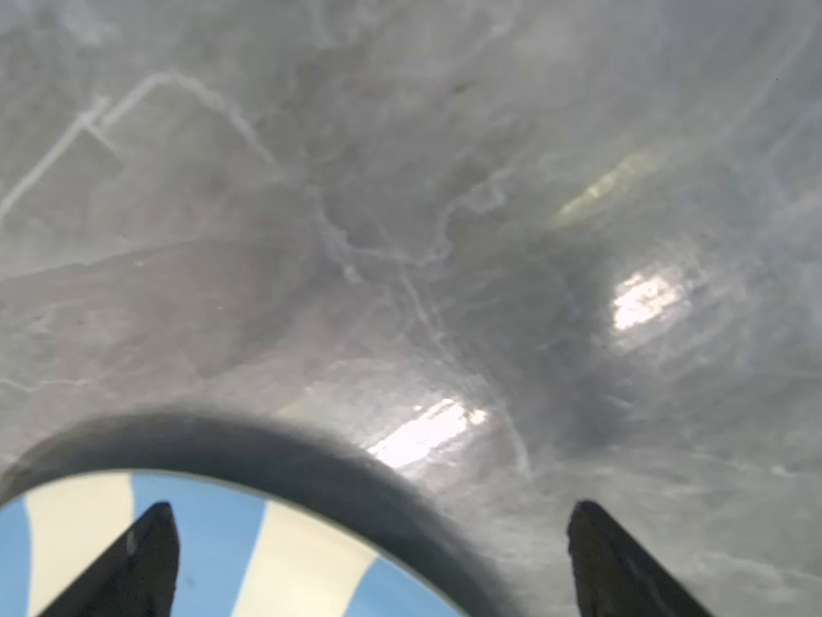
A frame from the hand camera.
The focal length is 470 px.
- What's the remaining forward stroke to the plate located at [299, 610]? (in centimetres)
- Approximately 1.6 cm.
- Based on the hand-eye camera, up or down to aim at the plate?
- Down.
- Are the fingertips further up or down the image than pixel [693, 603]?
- Up.
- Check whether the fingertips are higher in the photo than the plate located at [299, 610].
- Yes.
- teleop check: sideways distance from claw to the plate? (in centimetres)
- Left: 2.0 cm.
